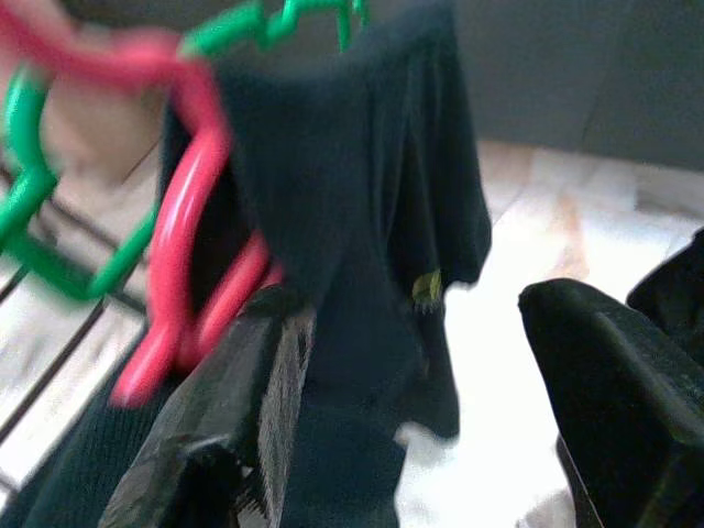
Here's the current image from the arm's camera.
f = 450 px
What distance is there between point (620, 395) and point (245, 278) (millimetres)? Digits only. 73
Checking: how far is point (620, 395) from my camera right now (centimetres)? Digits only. 6.7
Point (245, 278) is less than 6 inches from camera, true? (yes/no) Yes.
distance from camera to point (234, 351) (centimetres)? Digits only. 6.9
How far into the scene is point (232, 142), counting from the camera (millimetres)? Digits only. 90
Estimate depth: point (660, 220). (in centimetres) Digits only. 88.6
